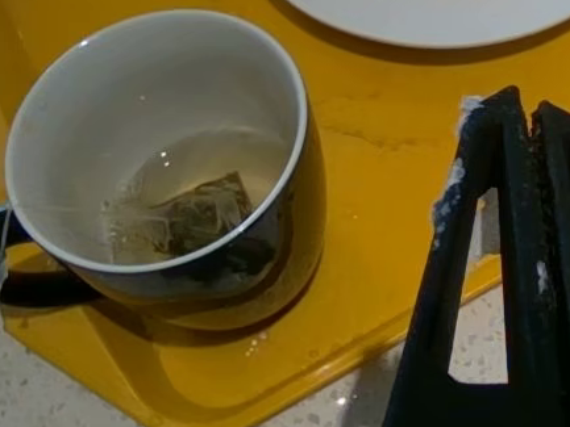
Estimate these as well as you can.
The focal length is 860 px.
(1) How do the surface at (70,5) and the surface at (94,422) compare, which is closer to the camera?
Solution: surface at (94,422)
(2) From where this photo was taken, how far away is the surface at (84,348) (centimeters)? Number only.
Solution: 31.9
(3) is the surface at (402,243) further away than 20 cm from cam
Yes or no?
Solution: Yes.
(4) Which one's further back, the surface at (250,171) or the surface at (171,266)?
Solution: surface at (250,171)
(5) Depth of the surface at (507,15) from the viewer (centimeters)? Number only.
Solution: 36.6
